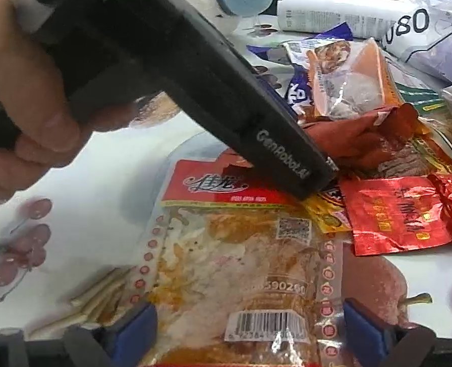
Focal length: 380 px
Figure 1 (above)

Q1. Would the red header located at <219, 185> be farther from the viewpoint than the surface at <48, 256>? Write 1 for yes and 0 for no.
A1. 1

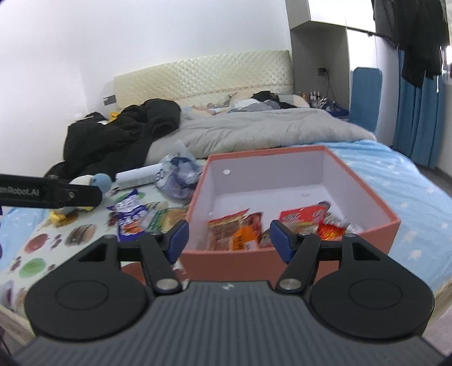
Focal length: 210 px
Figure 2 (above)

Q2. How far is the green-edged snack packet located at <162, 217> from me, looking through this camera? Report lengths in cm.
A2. 49.1 cm

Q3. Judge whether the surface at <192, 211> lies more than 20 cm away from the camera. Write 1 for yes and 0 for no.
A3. 1

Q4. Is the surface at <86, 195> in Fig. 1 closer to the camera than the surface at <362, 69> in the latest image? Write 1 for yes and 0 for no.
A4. 1

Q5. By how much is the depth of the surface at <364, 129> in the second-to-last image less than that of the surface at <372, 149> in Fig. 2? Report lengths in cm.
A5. 48.6 cm

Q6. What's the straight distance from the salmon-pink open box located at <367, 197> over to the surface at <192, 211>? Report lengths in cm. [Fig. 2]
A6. 29.1 cm

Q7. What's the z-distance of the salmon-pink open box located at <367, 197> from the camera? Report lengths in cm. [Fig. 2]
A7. 29.5 cm

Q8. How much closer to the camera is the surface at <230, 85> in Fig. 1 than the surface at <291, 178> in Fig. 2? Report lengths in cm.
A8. 41.9 cm

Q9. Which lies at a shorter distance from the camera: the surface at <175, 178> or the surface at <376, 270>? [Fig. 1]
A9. the surface at <376, 270>

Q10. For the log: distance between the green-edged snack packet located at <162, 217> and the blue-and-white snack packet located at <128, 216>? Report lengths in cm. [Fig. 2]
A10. 9.5 cm

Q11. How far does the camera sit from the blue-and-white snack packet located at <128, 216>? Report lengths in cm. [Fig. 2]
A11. 48.8 cm

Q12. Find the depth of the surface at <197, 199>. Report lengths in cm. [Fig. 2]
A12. 36.2 cm

